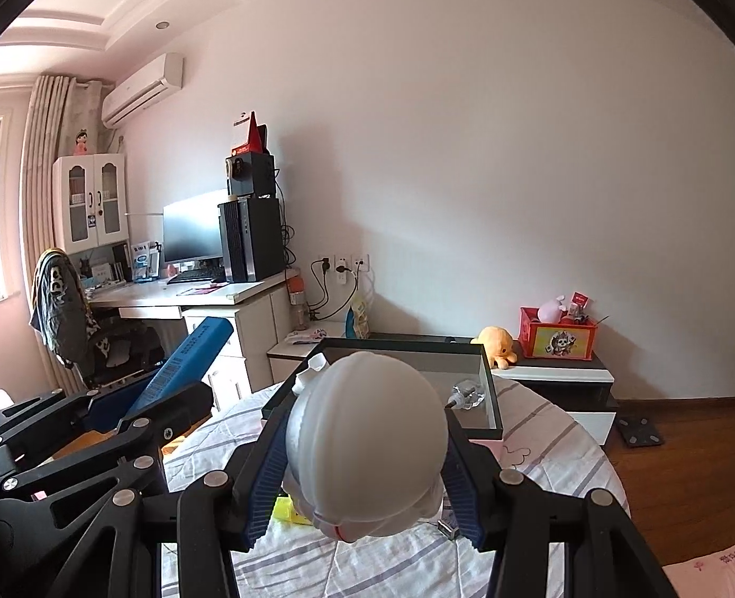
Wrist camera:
Operator: What's the range from the camera to the point at <486, 282>?
Options: 0.92 m | 0.61 m | 2.11 m | 1.39 m
Robot: 1.39 m
Operator: checking depth order, the point at <203, 580> or the point at <207, 221> nearer the camera?
Options: the point at <207, 221> | the point at <203, 580>
Robot: the point at <203, 580>
Operator: which is deeper the point at <579, 399> or the point at <398, 208>
Options: the point at <579, 399> | the point at <398, 208>
Robot: the point at <398, 208>
Operator: Which is closer: the point at <522, 422>, the point at <145, 337>?
Options: the point at <522, 422> | the point at <145, 337>
Robot: the point at <522, 422>
